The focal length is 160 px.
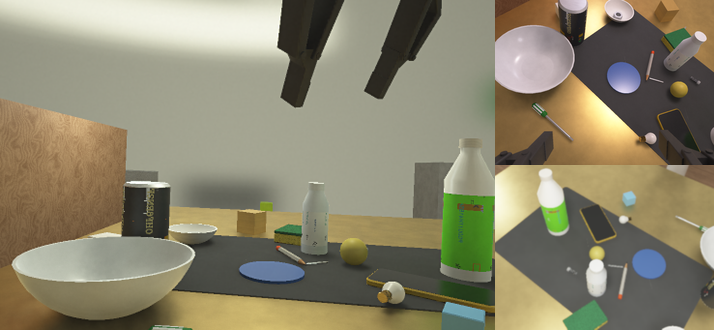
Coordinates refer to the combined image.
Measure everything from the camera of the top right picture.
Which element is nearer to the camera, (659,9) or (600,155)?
(600,155)

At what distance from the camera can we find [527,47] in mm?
405

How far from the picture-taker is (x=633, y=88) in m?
0.424

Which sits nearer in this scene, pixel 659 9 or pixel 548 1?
pixel 548 1

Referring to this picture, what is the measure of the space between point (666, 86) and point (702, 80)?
12.9 cm

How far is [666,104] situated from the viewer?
0.427m

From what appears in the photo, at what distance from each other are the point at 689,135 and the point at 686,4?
0.515 m

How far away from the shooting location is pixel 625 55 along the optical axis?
470 millimetres

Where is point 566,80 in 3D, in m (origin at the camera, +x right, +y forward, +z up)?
(-0.095, 0.405, 0.006)

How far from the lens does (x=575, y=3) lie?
0.350 metres

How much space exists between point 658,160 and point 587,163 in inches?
6.34

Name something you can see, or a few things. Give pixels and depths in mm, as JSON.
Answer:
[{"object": "ball", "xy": [679, 89], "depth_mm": 409}, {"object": "phone", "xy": [677, 127], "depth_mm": 396}, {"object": "bulb", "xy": [648, 138], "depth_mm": 358}, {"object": "can", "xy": [573, 19], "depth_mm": 356}, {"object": "coaster", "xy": [623, 77], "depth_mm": 432}, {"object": "screwdriver", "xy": [545, 114], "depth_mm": 347}]

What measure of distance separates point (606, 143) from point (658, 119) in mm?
143

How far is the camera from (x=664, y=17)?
54.5 centimetres

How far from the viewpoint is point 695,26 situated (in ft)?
1.929

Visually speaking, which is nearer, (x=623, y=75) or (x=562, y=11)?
(x=562, y=11)

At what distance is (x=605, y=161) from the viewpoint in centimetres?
34.3

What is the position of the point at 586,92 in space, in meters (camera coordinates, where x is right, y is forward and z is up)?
(-0.045, 0.400, -0.026)
